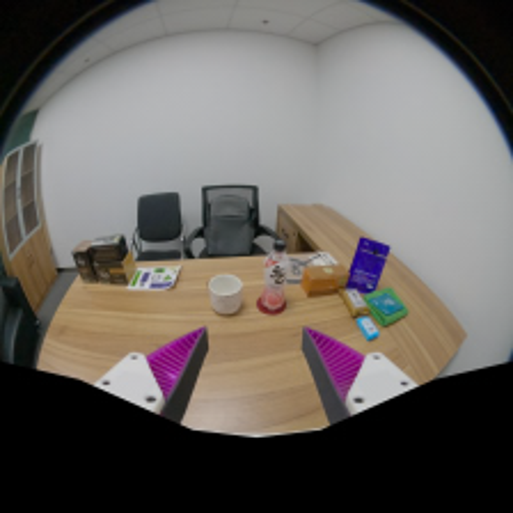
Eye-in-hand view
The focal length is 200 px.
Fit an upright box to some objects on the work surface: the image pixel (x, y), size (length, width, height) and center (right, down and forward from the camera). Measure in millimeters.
small blue packet: [367, 328], [80, 46, 23], [322, 212, 495] mm
white cup: [225, 291], [89, 85, 87], [-86, 113, 555] mm

